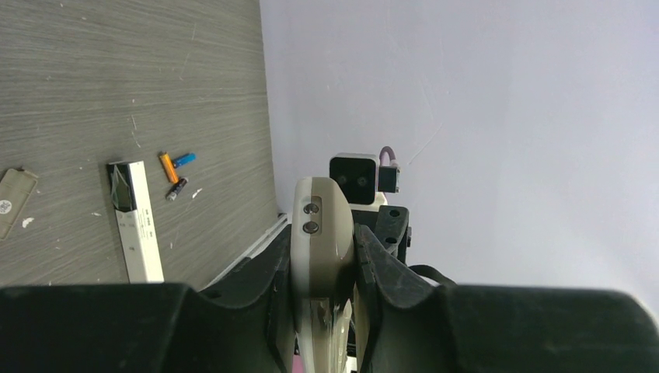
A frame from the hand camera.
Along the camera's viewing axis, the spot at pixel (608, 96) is 0.624 m out.
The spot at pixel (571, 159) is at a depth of 0.668 m.
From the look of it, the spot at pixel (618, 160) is 0.649 m from the camera.
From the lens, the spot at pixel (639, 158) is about 0.639 m away.
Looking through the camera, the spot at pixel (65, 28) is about 0.316 m away.
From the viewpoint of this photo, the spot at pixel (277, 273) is 0.089 m away.
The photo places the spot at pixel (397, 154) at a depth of 0.741 m.
